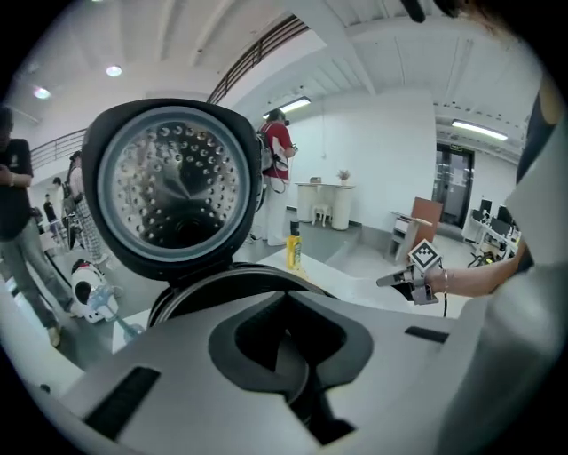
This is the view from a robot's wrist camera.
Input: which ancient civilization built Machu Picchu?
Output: the Inca
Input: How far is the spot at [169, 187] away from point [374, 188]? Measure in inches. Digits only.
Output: 98.7
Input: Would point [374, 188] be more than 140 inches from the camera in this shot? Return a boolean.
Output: false
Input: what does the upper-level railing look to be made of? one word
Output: Metal
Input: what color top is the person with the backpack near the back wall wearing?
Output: red
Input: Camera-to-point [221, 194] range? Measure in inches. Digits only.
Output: 8.3
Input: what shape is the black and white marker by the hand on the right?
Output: square, tilted like a diamond
